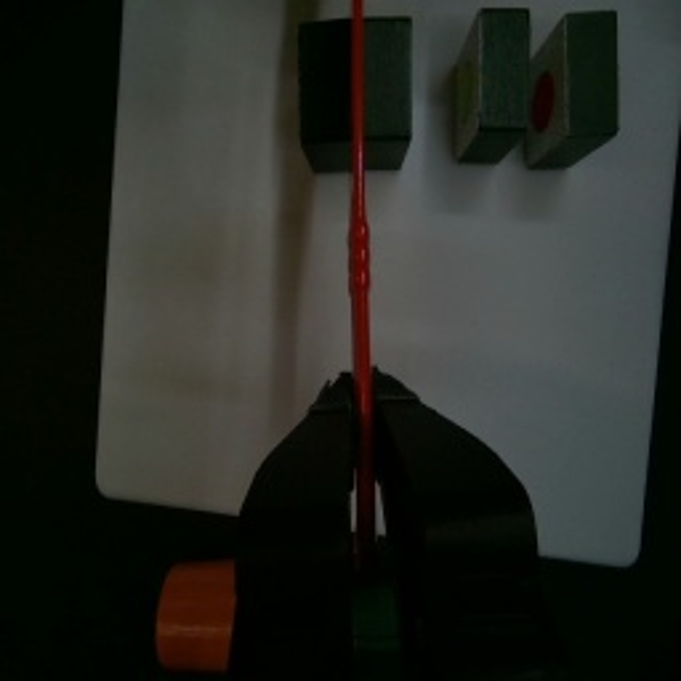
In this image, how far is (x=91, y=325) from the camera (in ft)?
0.688

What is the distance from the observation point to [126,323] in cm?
20.9

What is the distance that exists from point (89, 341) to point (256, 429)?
0.092m

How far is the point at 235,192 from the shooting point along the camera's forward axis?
0.206m

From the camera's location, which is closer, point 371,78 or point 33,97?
point 371,78

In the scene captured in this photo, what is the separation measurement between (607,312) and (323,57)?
16.4 cm

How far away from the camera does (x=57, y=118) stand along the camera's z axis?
0.207 meters

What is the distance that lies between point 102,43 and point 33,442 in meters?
0.156

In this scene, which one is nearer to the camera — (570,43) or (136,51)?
(570,43)

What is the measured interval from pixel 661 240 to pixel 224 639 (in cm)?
25.5

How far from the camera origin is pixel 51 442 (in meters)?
0.212

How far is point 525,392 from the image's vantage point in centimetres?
20.8

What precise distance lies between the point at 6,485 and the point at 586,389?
0.299 meters

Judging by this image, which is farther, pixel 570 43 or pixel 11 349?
pixel 11 349

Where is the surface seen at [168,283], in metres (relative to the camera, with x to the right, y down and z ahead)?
(-0.088, -0.022, 0.208)

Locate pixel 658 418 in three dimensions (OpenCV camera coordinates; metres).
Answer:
(0.159, 0.029, 0.208)

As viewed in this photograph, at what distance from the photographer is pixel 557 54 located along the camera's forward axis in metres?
0.169

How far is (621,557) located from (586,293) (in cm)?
10.2

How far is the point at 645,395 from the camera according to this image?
0.207m

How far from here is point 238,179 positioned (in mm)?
206

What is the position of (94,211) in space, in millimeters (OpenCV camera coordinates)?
(-125, -49, 208)
